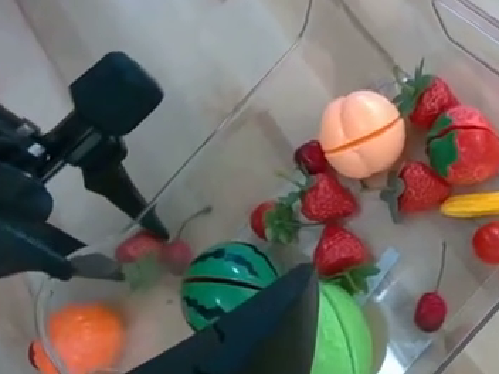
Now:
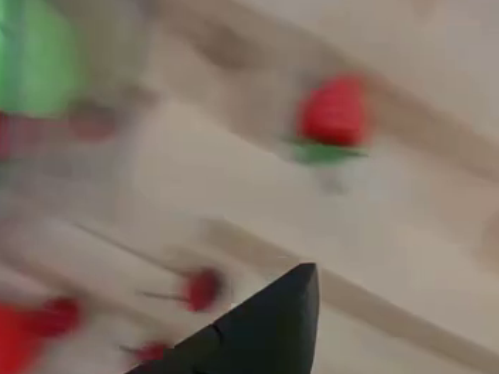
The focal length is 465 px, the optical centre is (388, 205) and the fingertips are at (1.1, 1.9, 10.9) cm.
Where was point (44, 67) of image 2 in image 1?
[361, 359]
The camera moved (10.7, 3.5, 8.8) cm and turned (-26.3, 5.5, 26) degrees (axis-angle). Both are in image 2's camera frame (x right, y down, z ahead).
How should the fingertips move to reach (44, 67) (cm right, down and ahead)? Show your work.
In image 1: (361, 359)
Lens distortion: small
Without the rotation = (361, 359) rotated by (26.3, -5.5, -26) degrees = (339, 153)
Shift in x = 339 - 44 = 295 px
Pixels from centre = 339 - 388 = -49 px
Depth = (focal length * move right - pixels from centre * move ahead) / shift = (465 * 10.7 - (-49) * 8.8) / 295 = (4975.5 - (-431.2)) / 295 = 5406.7 / 295 = 18.3 cm
Right of the camera ≈ -13.7 cm
Down from the camera ≈ -5.5 cm
Offset = (right, down, depth) - fingertips = (-13.7, -5.5, 18.3) - (1.1, 1.9, 10.9) = (-14.8, -7.4, 7.4) cm
Would closing now pinch that exact spot? no
